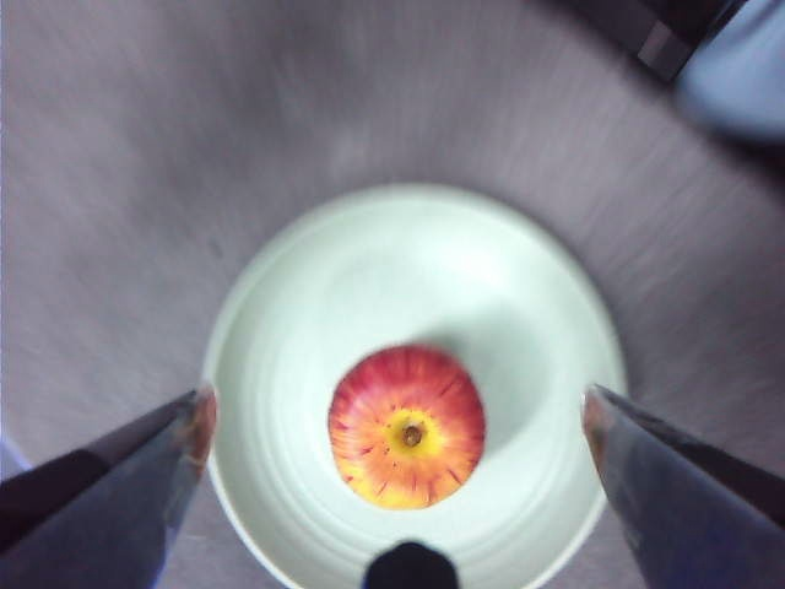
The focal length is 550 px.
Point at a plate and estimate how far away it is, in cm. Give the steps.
Pixel: (368, 284)
Opposite edges: (212, 386), (626, 386)
Size in pixels = 626 - 212 = 414 px
Actual size ≈ 19.5 cm
Depth = focal length × actual size / size in pixels = 550 × 19.5 / 414 = 25.9 cm
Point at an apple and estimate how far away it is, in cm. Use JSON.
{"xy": [407, 426], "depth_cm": 21.8}
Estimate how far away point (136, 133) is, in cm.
31.4
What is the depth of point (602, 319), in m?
0.261
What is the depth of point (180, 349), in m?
0.296
